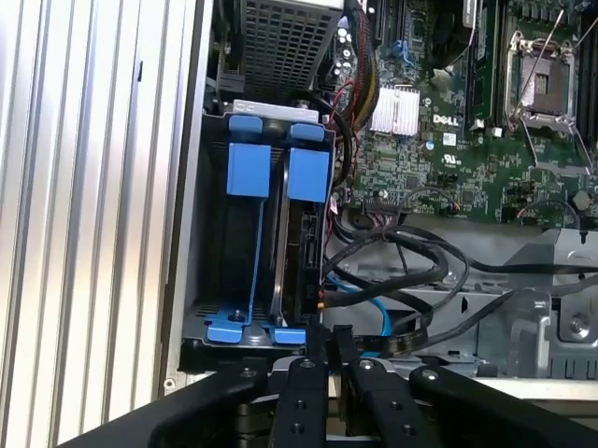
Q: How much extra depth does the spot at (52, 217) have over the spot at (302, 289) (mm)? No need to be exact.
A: 114 mm
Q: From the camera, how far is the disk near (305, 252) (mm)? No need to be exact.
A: 193 mm
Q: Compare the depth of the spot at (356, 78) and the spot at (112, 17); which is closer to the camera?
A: the spot at (356, 78)
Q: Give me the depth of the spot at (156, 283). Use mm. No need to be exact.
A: 322 mm
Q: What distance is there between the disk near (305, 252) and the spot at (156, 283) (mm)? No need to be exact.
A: 185 mm
